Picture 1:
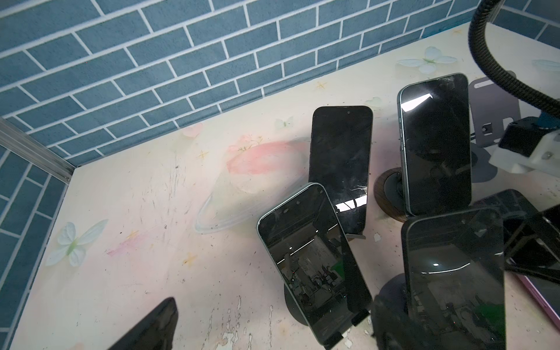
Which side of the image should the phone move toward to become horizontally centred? left
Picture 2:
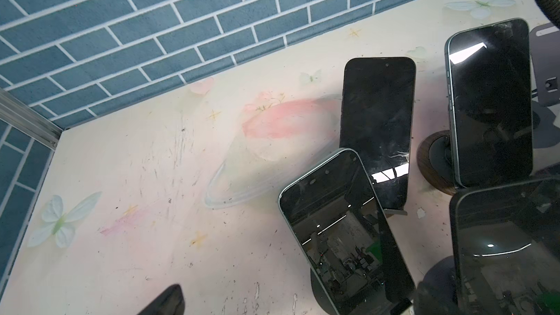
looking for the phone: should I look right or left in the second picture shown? right
